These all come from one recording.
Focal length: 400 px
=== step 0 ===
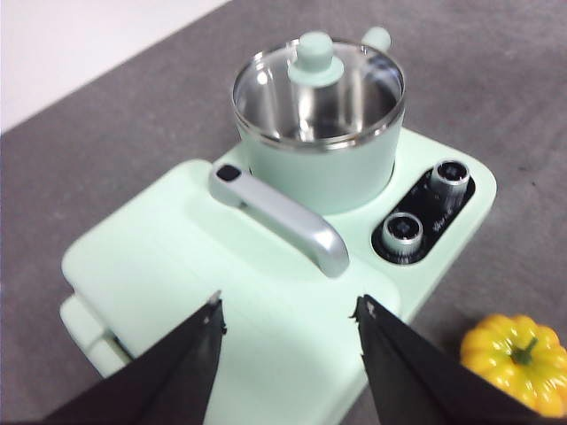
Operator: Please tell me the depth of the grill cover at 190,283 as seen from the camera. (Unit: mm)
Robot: 317 mm.
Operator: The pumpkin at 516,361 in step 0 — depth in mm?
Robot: 294 mm.
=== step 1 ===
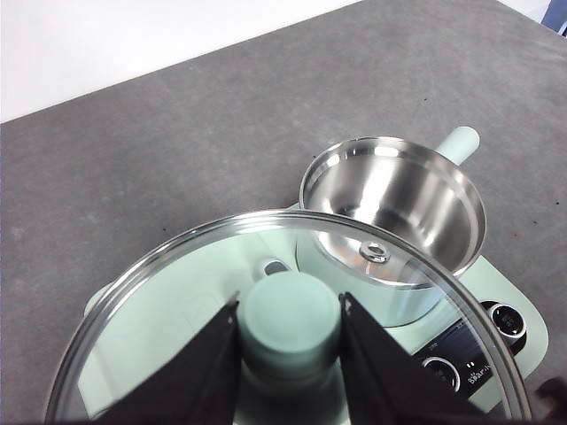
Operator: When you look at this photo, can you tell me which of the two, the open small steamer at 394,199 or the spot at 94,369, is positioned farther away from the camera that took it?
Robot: The open small steamer at 394,199.
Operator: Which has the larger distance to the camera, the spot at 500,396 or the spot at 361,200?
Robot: The spot at 361,200.
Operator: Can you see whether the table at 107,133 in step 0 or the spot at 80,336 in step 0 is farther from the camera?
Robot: The table at 107,133 in step 0.
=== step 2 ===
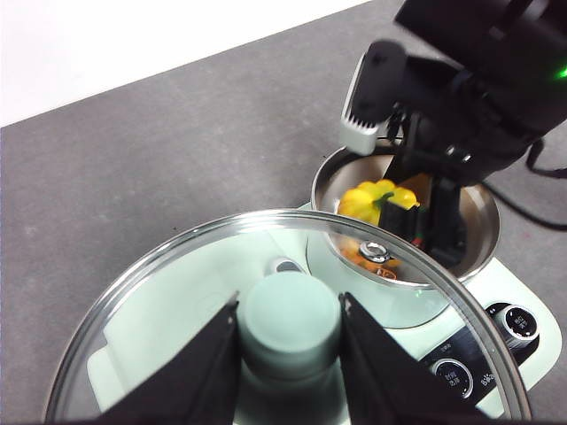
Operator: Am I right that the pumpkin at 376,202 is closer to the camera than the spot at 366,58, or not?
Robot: No.
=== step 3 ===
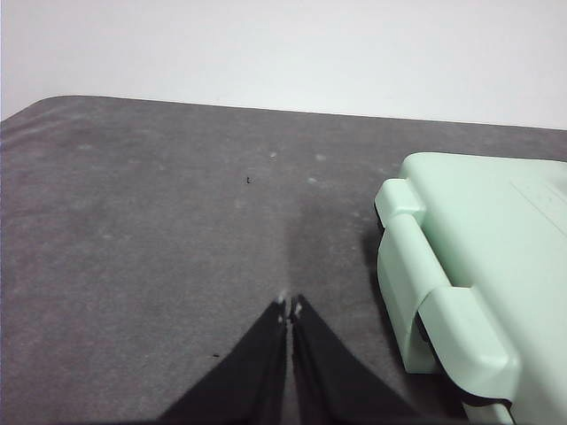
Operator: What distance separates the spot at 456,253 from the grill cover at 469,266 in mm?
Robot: 15 mm.
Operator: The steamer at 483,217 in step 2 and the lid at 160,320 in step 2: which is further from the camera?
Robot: The steamer.
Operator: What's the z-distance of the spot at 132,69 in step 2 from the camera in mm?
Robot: 619 mm.
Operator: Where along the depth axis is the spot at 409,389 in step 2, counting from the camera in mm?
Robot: 73 mm.
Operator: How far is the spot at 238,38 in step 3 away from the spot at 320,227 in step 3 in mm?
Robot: 392 mm.
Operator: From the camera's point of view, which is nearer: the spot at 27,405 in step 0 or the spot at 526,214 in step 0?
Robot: The spot at 27,405 in step 0.
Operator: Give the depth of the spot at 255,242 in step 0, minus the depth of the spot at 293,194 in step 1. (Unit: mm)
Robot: -188 mm.
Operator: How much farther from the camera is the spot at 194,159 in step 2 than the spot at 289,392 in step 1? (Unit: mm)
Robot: 437 mm.
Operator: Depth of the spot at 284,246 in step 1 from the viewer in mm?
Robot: 384 mm.
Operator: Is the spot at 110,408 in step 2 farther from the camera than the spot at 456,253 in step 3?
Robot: No.
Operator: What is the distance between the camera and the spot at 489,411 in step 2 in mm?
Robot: 322 mm.
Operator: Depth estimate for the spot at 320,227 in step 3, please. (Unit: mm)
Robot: 392 mm.
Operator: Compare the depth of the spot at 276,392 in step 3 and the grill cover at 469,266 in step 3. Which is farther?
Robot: The grill cover at 469,266 in step 3.
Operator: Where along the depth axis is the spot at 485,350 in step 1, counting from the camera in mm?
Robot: 147 mm.
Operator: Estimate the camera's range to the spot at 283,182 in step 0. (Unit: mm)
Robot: 362 mm.
